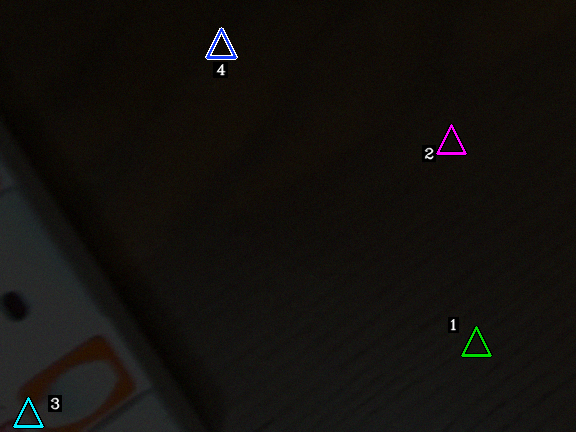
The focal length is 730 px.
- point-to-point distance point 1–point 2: 5 centimeters
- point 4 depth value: 18 centimeters
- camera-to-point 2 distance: 18 centimeters
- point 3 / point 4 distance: 9 centimeters
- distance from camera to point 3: 16 centimeters
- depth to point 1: 19 centimeters
